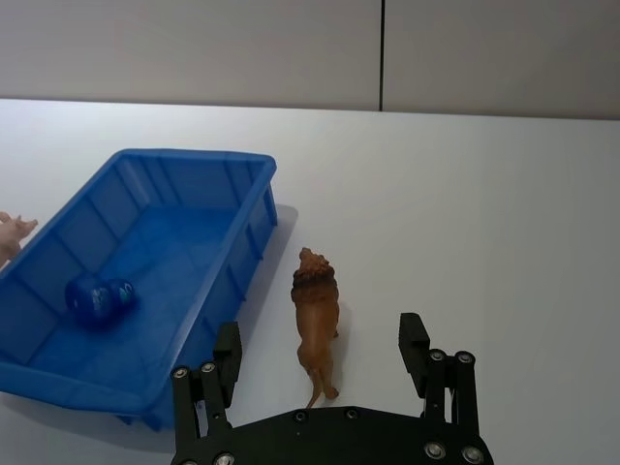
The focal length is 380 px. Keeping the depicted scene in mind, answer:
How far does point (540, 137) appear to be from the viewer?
17.82 inches

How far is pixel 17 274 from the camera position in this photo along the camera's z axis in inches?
11.77

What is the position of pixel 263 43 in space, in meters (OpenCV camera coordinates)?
(-0.062, -0.260, 0.520)

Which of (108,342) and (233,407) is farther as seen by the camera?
(108,342)

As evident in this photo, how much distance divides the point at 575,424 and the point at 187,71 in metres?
0.617

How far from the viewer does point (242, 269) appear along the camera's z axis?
328 mm

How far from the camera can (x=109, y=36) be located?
0.571 m

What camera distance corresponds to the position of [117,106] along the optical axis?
638 mm

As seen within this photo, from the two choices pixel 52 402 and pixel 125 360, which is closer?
pixel 52 402

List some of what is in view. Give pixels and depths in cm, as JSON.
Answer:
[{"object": "brown doll", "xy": [315, 325], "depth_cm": 25.8}]

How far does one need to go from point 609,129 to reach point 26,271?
2.032ft

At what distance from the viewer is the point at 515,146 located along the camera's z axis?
1.461 feet

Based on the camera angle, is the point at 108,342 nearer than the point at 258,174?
Yes

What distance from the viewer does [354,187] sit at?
0.430 meters

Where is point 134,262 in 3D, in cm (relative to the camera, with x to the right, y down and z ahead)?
(-17.5, 2.9, 38.2)

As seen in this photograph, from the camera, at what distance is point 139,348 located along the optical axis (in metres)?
0.313

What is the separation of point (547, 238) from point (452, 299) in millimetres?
116

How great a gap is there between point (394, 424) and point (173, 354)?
168mm
